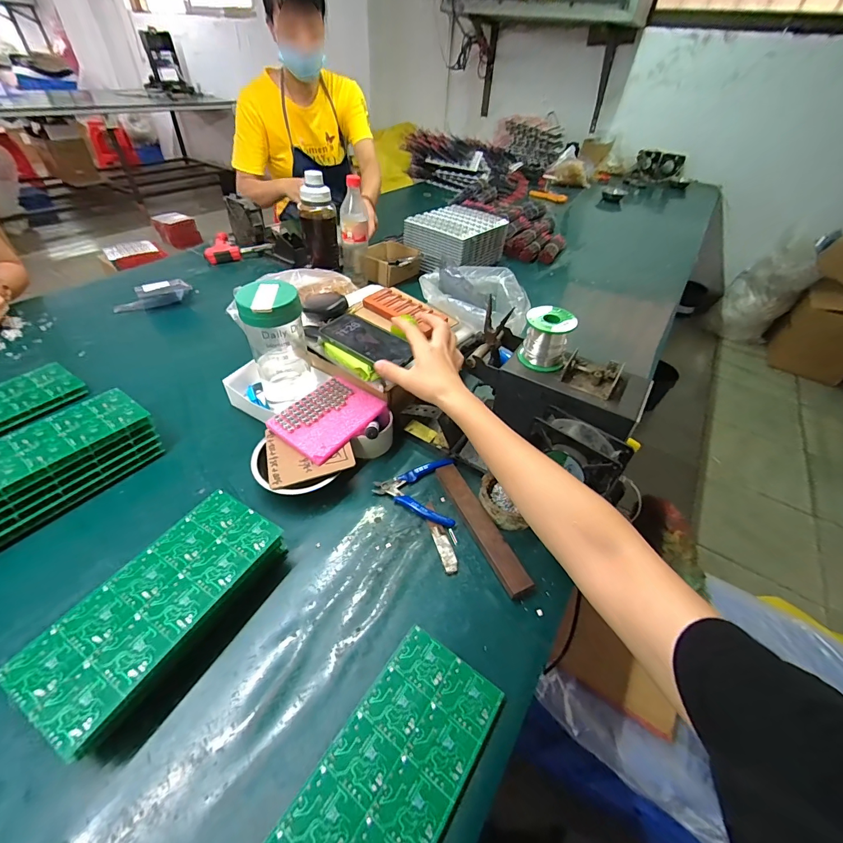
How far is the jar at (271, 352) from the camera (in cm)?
58.3
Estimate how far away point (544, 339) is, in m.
0.491
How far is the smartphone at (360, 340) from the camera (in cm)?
58.1
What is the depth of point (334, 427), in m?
0.550
